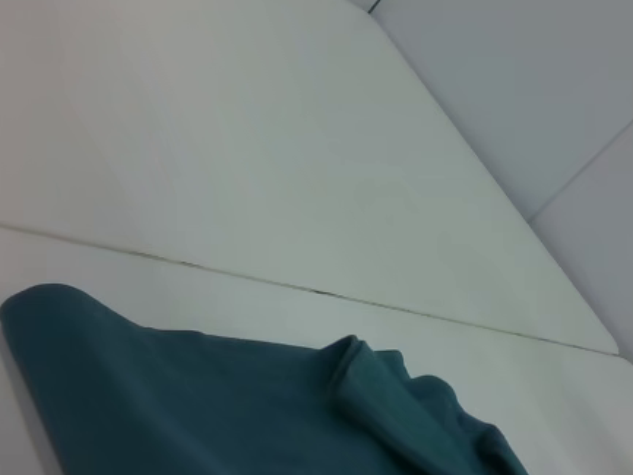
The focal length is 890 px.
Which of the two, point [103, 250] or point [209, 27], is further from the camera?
point [209, 27]
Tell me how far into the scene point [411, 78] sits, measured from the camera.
about 43.1 inches
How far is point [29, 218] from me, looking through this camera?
about 16.2 inches
